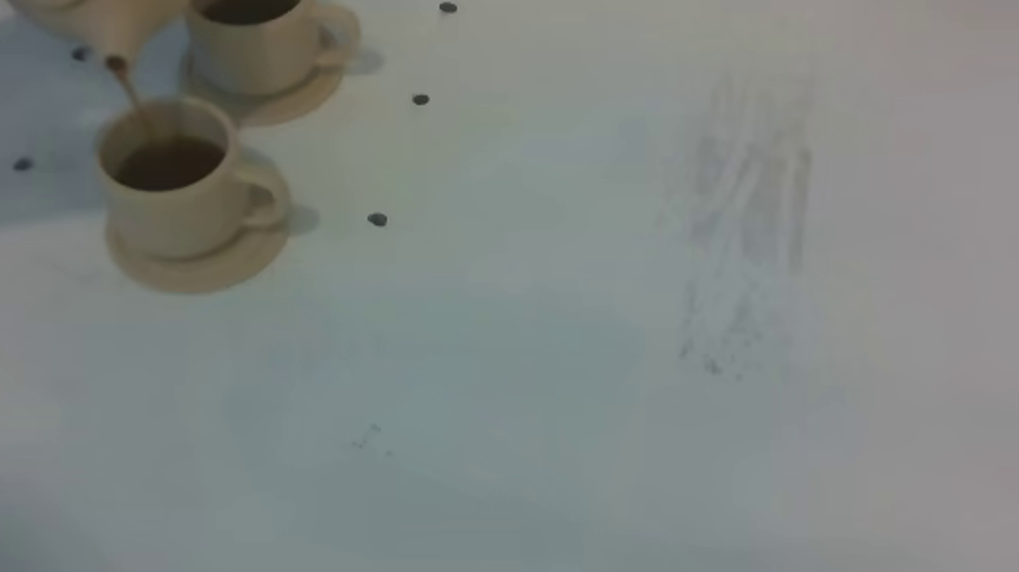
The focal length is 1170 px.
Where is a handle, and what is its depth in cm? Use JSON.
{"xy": [339, 18], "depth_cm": 52.1}
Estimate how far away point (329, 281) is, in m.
0.463
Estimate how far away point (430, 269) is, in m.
0.463
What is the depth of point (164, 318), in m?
0.455
